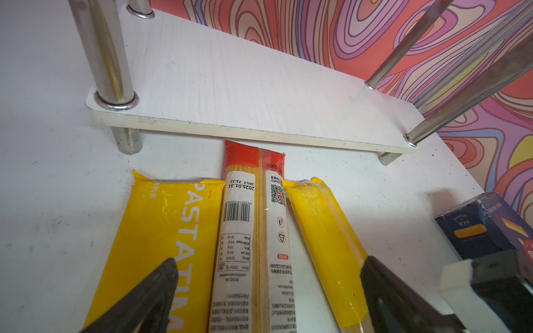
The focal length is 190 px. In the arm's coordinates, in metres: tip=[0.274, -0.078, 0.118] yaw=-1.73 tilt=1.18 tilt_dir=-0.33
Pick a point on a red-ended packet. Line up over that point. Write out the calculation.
Red-ended packet: at (252, 300)
Going straight down, the gripper lands at: (228, 291)
Gap right in the picture ≈ 0.020 m
Gap up in the picture ≈ -0.005 m
Picture right, in the arm's axes = (cos(yaw), sin(yaw)) = (cos(-1.73), sin(-1.73)) = (-0.159, -0.987)
Picture up, in the arm's axes = (-sin(yaw), cos(yaw)) = (0.987, -0.159)
Move = gap right × picture right + gap up × picture up = 0.020 × (-0.159, -0.987) + (-0.005) × (0.987, -0.159) = (-0.008, -0.019) m
New position = tip + move = (0.274, -0.078) + (-0.008, -0.019) = (0.266, -0.097) m
Distance to move = √((-0.008)² + (-0.019)²) = 0.021 m
Lined up already (within 0.02 m)? 0.021 ≥ 0.02, so no
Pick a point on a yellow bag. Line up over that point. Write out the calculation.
Yellow bag: at (169, 224)
Going straight down, the gripper lands at: (228, 291)
Gap right in the picture ≈ -0.058 m
Gap up in the picture ≈ 0.043 m
Picture right, in the arm's axes = (cos(yaw), sin(yaw)) = (cos(-1.73), sin(-1.73)) = (-0.159, -0.987)
Picture up, in the arm's axes = (-sin(yaw), cos(yaw)) = (0.987, -0.159)
Move = gap right × picture right + gap up × picture up = -0.058 × (-0.159, -0.987) + 0.043 × (0.987, -0.159) = (0.052, 0.050) m
New position = tip + move = (0.274, -0.078) + (0.052, 0.050) = (0.326, -0.028) m
Distance to move = √(0.052² + 0.050²) = 0.072 m
Lined up already (within 0.02 m)? 0.072 ≥ 0.02, so no
